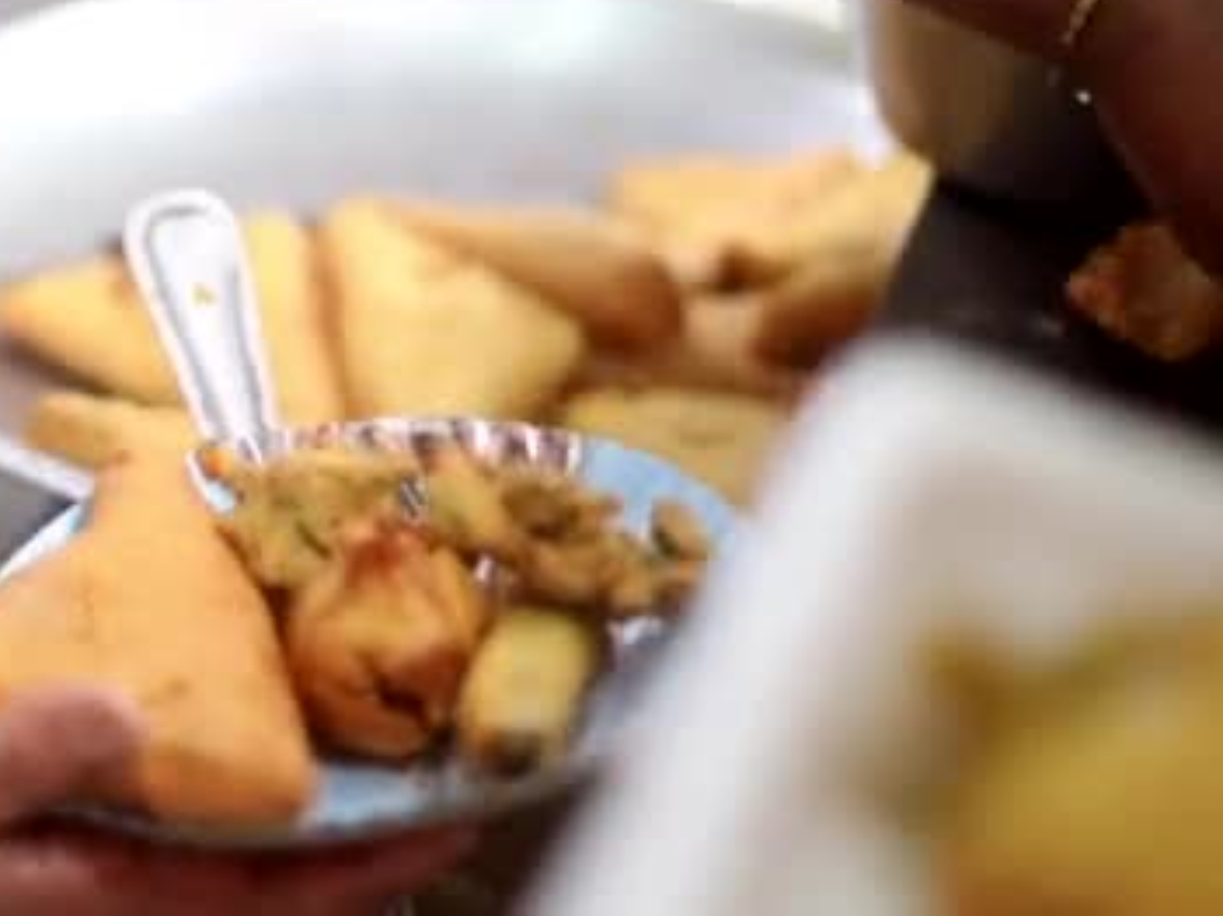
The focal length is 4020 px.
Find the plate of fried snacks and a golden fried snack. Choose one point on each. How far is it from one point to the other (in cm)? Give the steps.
Plate of fried snacks: pixel (336, 590), depth ≈ 102.2 cm
Golden fried snack: pixel (148, 653), depth ≈ 102.2 cm
Gap across the image ≈ 5.0 cm
Depth gap = 102.2 − 102.2 = 0.0 cm
Total distance = √(gap across the image² + depth gap²) = √(5.0² + 0.0²) = 5.0 cm
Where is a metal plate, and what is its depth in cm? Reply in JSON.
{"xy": [304, 123], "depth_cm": 154.9}
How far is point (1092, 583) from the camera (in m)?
0.592
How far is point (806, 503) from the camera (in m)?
0.598
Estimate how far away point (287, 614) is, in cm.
104.3
